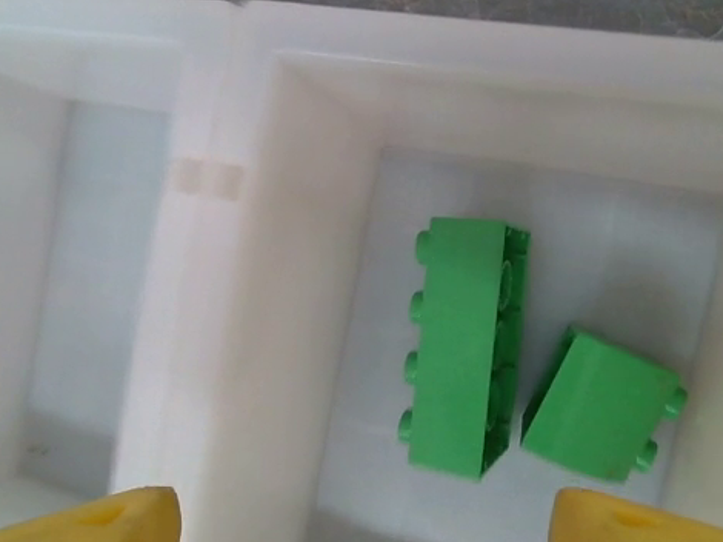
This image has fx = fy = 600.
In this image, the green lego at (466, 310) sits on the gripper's right.
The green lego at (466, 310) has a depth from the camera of 0.15 metres.
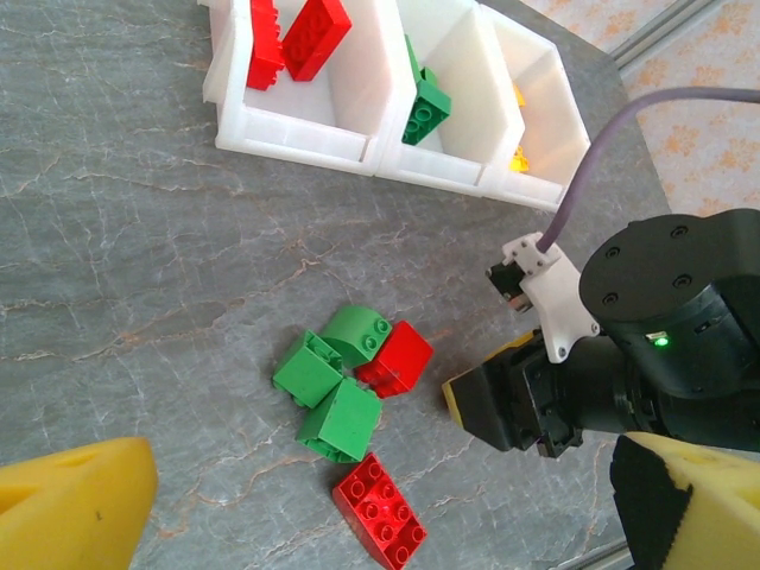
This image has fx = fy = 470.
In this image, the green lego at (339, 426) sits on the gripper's left.
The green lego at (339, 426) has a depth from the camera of 0.27 metres.
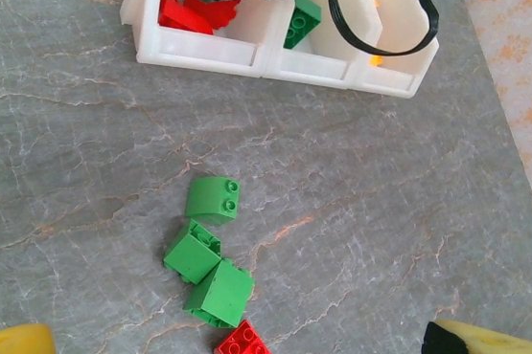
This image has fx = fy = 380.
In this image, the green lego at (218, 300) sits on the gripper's left.
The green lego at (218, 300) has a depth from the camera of 0.26 metres.
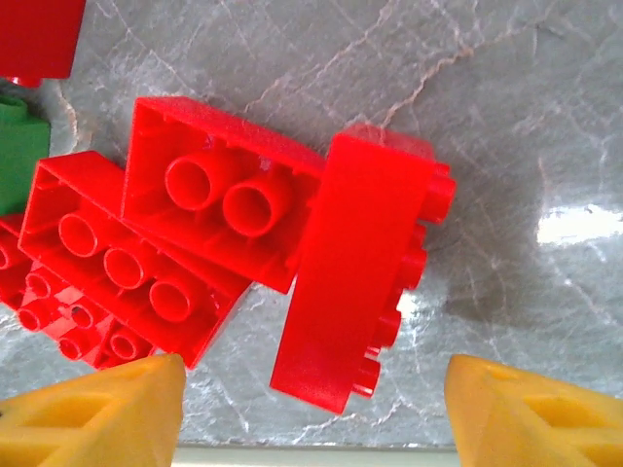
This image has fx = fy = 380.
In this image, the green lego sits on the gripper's left.
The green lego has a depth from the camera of 0.11 metres.
